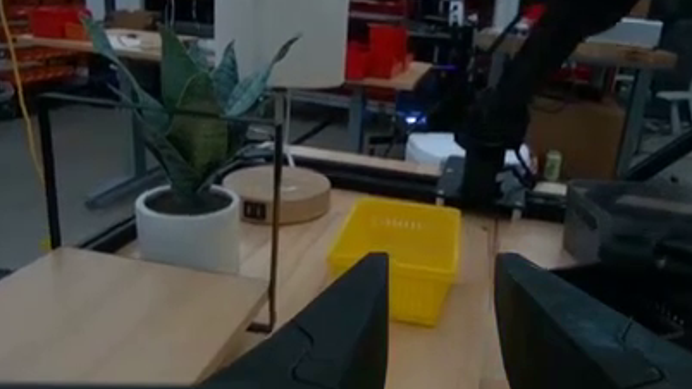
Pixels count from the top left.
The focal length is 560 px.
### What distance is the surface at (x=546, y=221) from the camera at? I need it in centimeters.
81 cm from the camera.

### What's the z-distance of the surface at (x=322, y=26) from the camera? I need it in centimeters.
Close to 66 cm.

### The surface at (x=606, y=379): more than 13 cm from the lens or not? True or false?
false

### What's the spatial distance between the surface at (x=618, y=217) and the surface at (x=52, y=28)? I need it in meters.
Around 3.90 m.

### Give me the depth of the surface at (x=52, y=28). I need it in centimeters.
About 369 cm from the camera.

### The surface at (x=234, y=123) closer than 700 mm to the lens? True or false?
true

